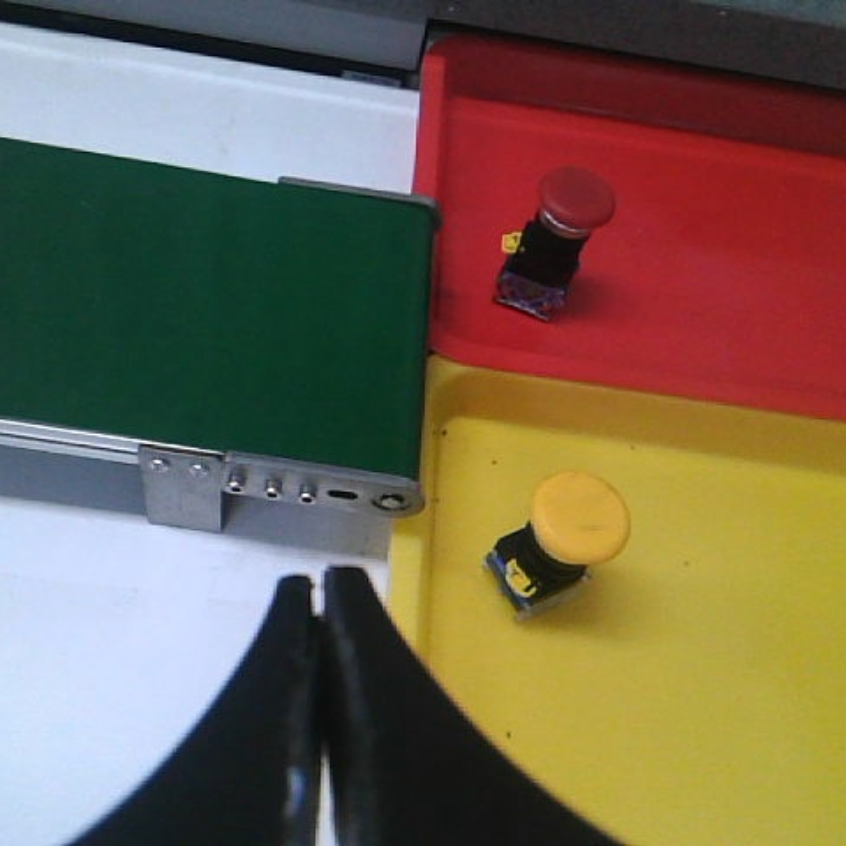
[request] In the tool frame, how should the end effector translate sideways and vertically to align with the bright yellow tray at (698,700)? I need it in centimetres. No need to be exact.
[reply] 16 cm to the right and 18 cm down.
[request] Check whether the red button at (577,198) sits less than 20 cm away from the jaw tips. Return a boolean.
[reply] False
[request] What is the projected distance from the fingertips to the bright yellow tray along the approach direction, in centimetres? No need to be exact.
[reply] 21 cm.
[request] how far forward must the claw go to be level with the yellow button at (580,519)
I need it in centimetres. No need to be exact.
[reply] 19 cm.
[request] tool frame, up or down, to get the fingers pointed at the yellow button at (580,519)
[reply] Down.
